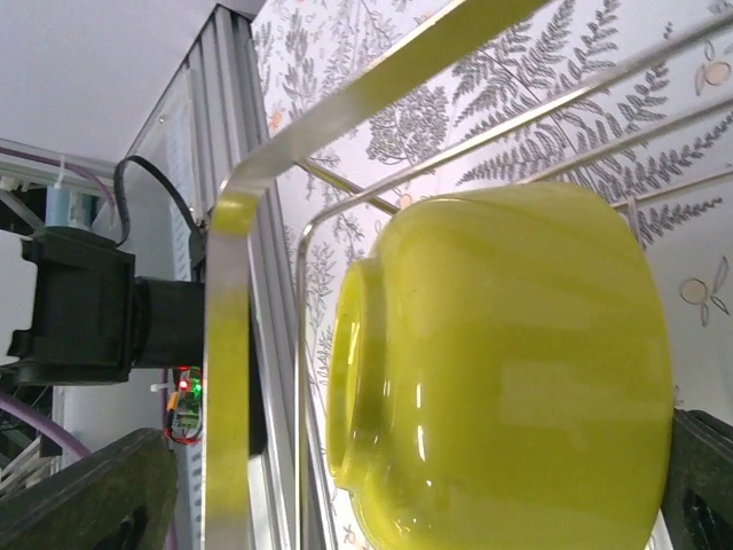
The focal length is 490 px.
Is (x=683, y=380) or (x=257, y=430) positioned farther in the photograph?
(x=257, y=430)

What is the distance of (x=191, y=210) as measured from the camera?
17.87 inches

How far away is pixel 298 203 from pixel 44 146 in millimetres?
446

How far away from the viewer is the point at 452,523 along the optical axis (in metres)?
0.082

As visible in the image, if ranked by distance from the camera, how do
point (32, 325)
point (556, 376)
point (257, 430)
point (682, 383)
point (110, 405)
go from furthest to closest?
point (110, 405) > point (257, 430) > point (32, 325) > point (682, 383) > point (556, 376)

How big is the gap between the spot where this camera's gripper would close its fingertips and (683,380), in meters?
0.111

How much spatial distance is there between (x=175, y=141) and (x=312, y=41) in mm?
225

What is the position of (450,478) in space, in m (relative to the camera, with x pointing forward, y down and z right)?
(0.080, 0.034, 0.014)

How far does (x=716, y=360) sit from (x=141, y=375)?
0.483m

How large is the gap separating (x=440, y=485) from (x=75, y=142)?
675mm

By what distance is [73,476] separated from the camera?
72 millimetres

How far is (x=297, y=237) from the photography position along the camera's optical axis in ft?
1.100

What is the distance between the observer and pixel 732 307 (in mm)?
144

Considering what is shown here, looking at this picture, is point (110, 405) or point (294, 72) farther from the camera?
point (110, 405)

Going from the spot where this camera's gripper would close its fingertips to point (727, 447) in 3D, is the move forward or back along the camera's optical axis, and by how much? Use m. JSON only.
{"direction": "back", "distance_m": 0.024}

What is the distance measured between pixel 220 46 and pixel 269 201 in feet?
0.672

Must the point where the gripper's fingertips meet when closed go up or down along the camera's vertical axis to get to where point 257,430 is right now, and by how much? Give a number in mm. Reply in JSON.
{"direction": "down", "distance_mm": 69}

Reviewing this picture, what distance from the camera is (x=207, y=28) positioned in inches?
19.69

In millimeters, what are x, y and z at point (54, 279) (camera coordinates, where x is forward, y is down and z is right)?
(269, 2, -164)

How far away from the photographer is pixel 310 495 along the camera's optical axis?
289 millimetres

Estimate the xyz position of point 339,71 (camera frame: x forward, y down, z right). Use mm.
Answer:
(323, -132, -17)

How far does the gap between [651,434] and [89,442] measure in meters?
0.665

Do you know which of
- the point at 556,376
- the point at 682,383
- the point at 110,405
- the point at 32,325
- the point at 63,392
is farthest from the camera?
the point at 63,392

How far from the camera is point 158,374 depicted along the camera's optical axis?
1.505 feet

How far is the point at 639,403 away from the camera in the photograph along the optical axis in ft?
0.284

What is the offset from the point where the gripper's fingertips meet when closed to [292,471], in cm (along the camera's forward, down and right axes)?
(21.1, 8.7, -5.4)
